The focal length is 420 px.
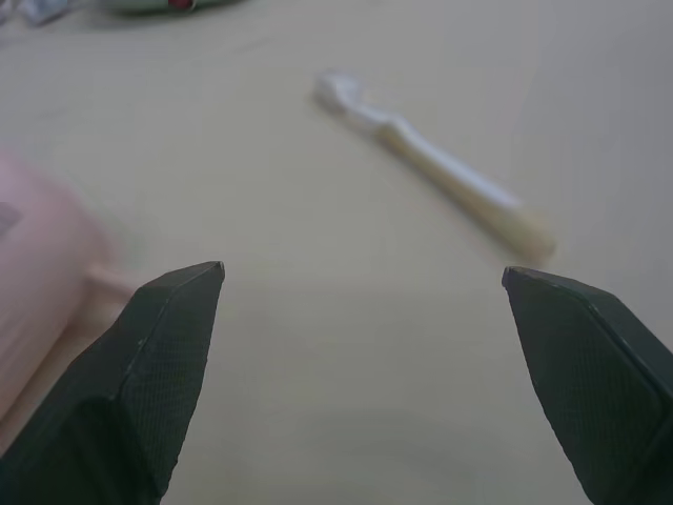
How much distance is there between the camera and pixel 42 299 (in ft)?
0.435

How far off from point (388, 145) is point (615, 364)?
0.621 ft

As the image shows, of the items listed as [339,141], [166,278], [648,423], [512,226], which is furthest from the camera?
[339,141]

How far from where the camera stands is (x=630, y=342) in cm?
6.4

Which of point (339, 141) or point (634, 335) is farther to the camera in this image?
point (339, 141)

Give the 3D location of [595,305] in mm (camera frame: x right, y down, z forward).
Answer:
(45, 9, 72)

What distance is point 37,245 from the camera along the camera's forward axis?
134 millimetres

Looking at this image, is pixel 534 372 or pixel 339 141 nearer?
pixel 534 372

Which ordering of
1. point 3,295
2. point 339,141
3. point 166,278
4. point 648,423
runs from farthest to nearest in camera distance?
point 339,141 → point 3,295 → point 166,278 → point 648,423

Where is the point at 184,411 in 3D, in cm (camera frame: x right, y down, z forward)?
(-2.8, 2.9, 7.6)

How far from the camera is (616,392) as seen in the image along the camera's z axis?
6.3cm

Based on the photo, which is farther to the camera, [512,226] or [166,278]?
[512,226]

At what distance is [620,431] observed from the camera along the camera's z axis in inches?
2.45

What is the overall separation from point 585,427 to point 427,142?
7.12 inches

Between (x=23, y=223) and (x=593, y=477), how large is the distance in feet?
0.540

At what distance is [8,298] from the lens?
4.76 inches

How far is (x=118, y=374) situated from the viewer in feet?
0.191

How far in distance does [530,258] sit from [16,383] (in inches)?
7.24

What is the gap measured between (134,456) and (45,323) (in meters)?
0.099

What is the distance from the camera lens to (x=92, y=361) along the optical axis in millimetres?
61

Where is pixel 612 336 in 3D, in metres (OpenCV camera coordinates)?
(0.044, 0.013, 0.066)

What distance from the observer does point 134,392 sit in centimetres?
5.9
